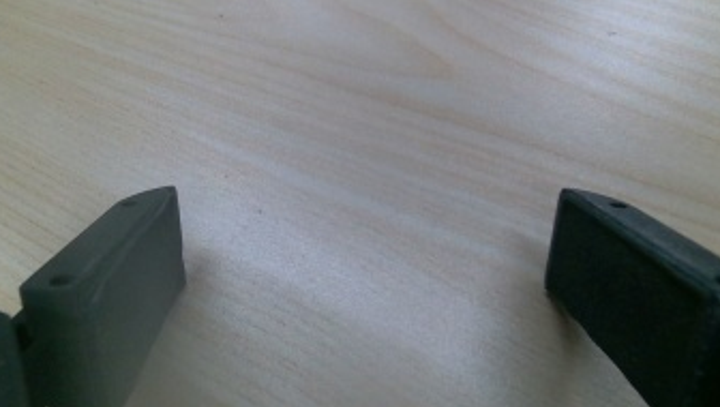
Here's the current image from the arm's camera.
1. What's the spatial distance between point (181,305) and point (1,260)?
(1) 4.3 centimeters (2) 7.8 centimeters
(1)
2. 20 centimeters: is point (354,288) farther than that from the camera?
(1) Yes (2) No
(2)
3. Work out which of point (313,198) and point (549,33) is closer to the camera.
(1) point (313,198) (2) point (549,33)
(1)
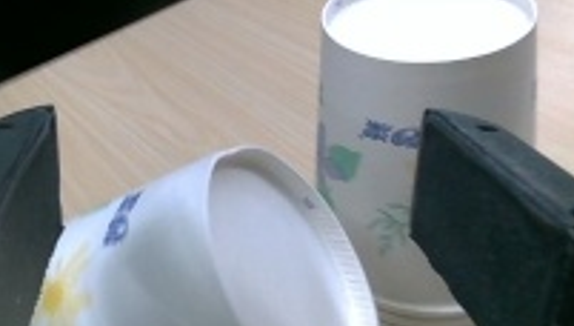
4. What's the spatial distance between point (147,293) and point (552,247)?
(1) 14.4 centimeters (2) 6.8 centimeters
(2)
5. 44 centimeters: is point (318,1) farther than that from the camera?
(1) Yes (2) No
(1)
6. Work out which of point (158,87) and point (569,164) is closer to the camera.
(1) point (569,164) (2) point (158,87)
(1)
